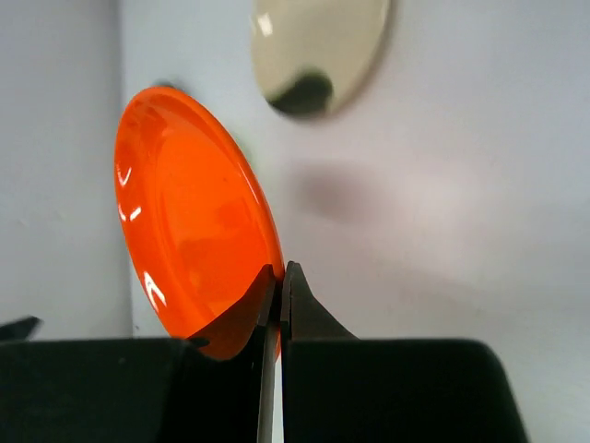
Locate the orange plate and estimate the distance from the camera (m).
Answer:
(189, 217), 0.201 m

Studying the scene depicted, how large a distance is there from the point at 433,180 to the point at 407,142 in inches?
1.31

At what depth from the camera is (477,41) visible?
212 millimetres

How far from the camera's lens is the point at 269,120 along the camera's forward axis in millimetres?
365

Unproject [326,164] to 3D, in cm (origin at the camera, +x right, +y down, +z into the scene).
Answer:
(2.6, -5.0, 31.1)

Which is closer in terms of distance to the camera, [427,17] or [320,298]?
[427,17]

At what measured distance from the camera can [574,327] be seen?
0.612 feet

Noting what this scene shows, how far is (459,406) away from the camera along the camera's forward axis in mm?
30

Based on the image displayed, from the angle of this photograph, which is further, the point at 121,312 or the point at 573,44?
the point at 121,312

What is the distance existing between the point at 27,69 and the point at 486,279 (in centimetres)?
77.1

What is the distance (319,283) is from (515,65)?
21.4cm

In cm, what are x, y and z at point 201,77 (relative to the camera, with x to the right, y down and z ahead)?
(-12.2, -18.7, 46.5)

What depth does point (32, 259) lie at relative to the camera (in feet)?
2.186

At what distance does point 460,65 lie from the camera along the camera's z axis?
221 millimetres

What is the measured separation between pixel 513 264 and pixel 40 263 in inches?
30.17

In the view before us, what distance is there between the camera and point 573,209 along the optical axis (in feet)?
0.602

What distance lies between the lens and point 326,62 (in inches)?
11.82

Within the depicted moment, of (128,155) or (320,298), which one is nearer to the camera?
(128,155)
